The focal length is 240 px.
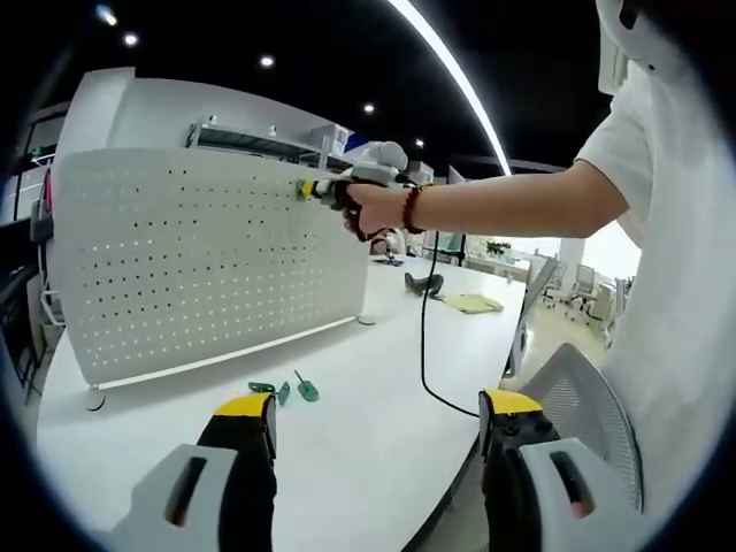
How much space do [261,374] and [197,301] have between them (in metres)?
0.169

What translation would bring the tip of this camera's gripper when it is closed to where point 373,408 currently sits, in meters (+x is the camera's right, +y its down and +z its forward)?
(0.001, 0.147, 0.218)

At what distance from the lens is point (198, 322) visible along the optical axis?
33.6 cm

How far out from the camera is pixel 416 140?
164.14 inches

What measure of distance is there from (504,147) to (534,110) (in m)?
1.359

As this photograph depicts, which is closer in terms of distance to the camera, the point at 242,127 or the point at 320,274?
the point at 320,274

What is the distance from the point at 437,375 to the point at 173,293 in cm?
50.4

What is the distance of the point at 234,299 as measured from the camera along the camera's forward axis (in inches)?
15.22

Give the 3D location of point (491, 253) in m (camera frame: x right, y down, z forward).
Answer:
(1.906, -0.455, 3.603)

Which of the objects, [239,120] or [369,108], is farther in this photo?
[369,108]

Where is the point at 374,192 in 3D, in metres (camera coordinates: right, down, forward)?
(0.000, -0.119, 0.311)

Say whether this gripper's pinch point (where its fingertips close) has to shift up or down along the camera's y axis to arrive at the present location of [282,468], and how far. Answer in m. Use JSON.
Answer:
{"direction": "down", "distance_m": 0.167}

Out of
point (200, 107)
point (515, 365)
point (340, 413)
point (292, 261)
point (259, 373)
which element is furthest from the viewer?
point (200, 107)

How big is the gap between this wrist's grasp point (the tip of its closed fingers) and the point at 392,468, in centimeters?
21.0

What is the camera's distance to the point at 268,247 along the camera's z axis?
0.422 metres

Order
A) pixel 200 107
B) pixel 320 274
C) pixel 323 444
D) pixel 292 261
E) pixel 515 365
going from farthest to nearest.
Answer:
pixel 200 107, pixel 515 365, pixel 320 274, pixel 292 261, pixel 323 444

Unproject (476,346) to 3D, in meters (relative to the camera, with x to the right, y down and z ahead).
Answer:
(0.270, 0.171, 0.584)

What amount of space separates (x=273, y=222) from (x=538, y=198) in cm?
41.6

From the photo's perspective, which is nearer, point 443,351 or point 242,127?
point 443,351

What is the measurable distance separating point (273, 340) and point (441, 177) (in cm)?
539.0

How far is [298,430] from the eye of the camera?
274 mm

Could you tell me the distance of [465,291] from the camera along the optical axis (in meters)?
1.158

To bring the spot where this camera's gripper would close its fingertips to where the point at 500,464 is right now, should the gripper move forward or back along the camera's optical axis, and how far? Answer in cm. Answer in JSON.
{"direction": "back", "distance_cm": 6.9}

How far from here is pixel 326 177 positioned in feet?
1.577

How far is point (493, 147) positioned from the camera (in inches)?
123.45

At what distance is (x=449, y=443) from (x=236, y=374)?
0.364 m

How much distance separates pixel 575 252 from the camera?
3.919 metres
